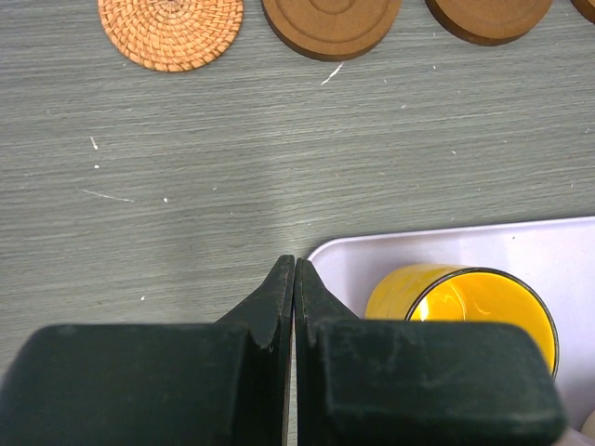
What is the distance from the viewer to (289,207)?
27.3 cm

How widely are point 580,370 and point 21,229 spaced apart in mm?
433

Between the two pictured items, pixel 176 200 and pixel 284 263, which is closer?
pixel 284 263

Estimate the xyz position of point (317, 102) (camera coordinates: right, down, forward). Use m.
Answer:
(0.015, -0.094, 0.280)

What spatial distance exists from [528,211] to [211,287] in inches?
10.05

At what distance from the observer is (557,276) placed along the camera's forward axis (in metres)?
0.285

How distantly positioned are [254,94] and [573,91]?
10.34 inches

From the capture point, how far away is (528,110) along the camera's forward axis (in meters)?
0.294

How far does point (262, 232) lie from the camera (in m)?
0.271

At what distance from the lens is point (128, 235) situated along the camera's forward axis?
26.2cm

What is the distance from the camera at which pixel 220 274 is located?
26.6cm

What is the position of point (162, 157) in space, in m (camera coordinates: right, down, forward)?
(-0.100, -0.050, 0.268)

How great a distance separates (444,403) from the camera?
0.098 feet

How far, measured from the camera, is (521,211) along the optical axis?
0.947 feet

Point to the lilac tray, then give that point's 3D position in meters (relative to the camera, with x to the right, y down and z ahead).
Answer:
(418,250), at (0.092, 0.020, 0.276)

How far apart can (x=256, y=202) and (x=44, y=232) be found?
0.501 ft

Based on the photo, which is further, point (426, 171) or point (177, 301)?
point (426, 171)

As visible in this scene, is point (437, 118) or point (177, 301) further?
point (437, 118)
